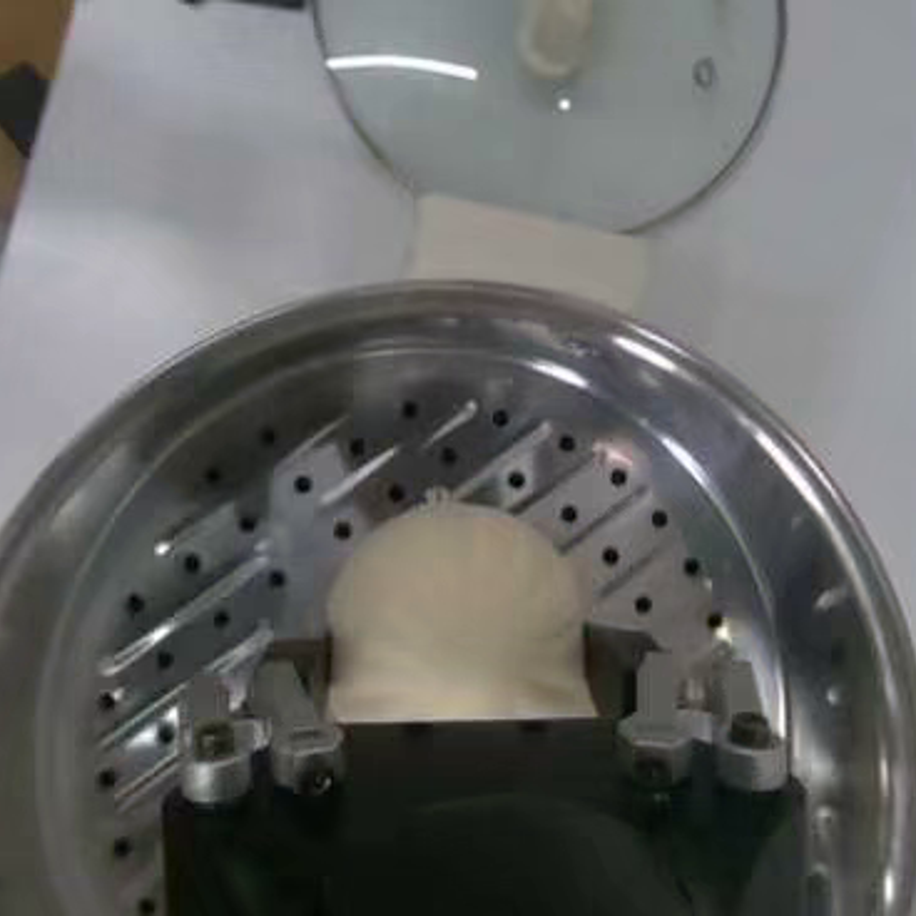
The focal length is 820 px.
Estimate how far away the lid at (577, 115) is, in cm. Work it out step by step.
Real size ≈ 24.9 cm
Opposite edges: (349, 115), (762, 115)
Apparent size = 762 - 349 = 413 px
Depth = focal length · real size / apparent size = 820 · 24.9 / 413 = 49.4 cm
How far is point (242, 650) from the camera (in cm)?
30.4
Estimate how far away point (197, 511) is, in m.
0.303
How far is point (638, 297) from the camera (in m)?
0.272
